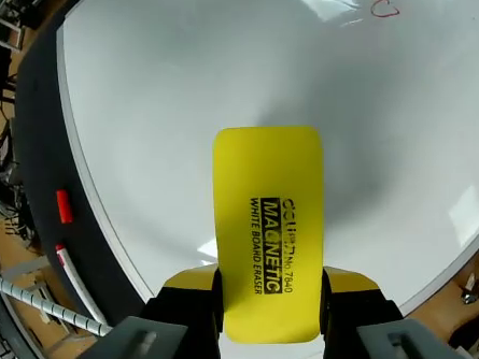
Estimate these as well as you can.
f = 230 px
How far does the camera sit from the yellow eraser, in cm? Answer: Approximately 8.9cm.
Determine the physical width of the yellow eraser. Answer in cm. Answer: Approximately 4.3cm.
